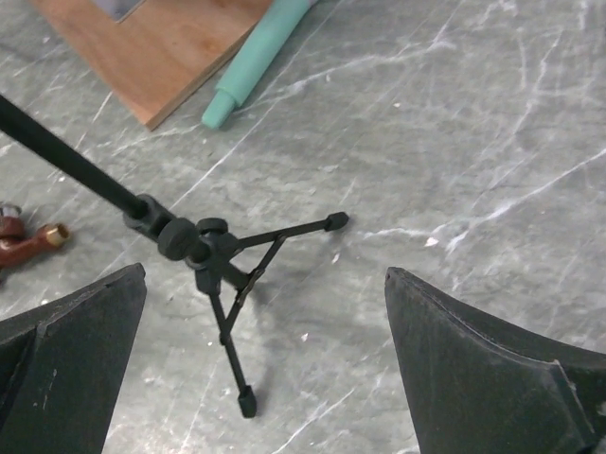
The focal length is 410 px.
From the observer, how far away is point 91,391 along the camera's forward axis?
104mm

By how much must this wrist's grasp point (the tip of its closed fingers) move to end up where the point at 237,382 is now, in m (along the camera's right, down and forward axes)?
(-0.033, 0.095, 0.148)

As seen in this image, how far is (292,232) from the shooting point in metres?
0.324

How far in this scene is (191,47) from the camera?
0.456 meters

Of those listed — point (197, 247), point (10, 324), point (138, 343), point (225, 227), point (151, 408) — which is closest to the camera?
point (10, 324)

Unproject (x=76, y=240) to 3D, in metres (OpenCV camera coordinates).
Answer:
(-0.235, 0.014, 0.410)

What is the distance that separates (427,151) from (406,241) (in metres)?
0.083

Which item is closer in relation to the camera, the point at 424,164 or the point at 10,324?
the point at 10,324

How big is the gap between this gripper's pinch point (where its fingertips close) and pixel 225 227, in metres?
0.136

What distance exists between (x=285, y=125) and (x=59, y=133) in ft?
0.952

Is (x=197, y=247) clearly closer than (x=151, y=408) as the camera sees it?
Yes

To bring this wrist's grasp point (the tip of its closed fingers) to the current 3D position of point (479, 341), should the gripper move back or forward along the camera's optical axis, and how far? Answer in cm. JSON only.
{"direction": "back", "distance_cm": 6.6}

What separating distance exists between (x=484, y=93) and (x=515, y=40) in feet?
0.202

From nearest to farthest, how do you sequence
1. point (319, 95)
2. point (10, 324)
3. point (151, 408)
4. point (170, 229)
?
1. point (10, 324)
2. point (170, 229)
3. point (151, 408)
4. point (319, 95)

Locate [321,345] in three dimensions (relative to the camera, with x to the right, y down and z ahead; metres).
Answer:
(0.013, 0.090, 0.314)

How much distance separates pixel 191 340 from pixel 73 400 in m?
0.253

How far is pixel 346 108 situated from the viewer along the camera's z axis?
0.390 m

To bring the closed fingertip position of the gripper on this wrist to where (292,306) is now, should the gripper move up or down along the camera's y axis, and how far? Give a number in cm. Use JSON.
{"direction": "down", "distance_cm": 4.6}

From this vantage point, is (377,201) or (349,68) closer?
(377,201)

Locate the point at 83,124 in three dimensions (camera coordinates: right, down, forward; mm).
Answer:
(-262, -123, 473)

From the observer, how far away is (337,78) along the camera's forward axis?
406 millimetres

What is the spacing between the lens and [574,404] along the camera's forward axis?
0.056m

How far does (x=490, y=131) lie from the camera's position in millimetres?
346

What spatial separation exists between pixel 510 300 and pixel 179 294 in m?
0.263

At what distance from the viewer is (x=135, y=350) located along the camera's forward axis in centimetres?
34.8

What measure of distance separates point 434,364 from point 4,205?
46.9 centimetres

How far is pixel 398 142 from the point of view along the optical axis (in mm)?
363
